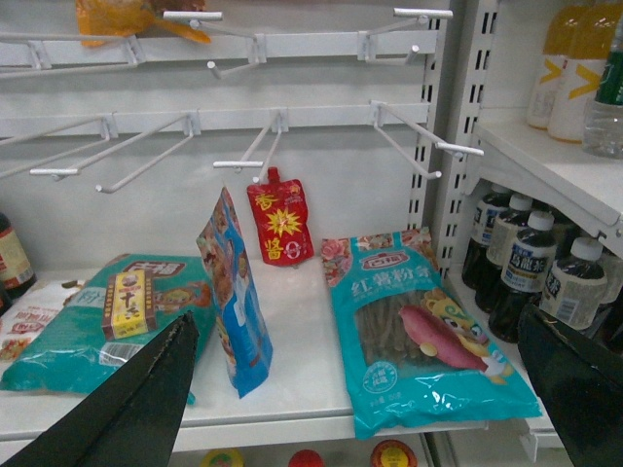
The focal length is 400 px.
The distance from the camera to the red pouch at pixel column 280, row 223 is 68.9 centimetres.
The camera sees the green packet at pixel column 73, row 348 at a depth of 45.8 centimetres.
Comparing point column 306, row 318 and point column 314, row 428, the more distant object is point column 306, row 318.
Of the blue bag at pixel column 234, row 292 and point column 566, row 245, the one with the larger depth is point column 566, row 245.
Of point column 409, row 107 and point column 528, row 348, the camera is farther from point column 409, row 107.
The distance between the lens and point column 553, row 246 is 53.5 centimetres.
